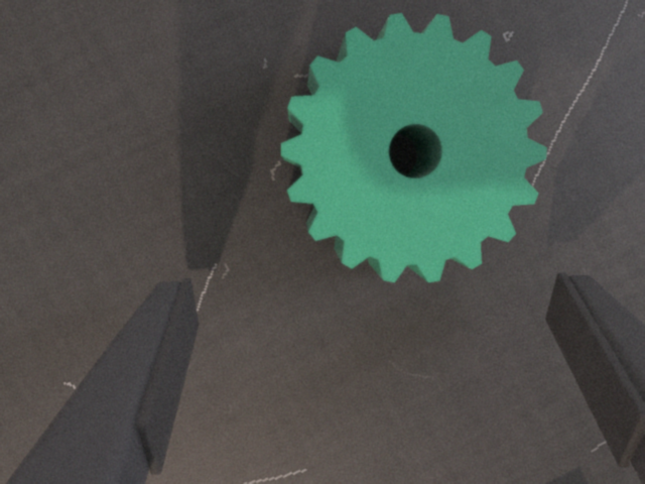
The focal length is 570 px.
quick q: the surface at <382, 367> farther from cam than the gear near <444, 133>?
Yes
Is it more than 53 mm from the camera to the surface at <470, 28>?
Yes
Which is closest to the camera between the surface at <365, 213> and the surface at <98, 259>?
surface at <365, 213>
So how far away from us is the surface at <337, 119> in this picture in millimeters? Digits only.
102
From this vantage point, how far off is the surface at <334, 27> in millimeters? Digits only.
122
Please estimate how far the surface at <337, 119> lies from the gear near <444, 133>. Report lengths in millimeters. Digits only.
20
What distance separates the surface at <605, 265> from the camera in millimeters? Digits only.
130
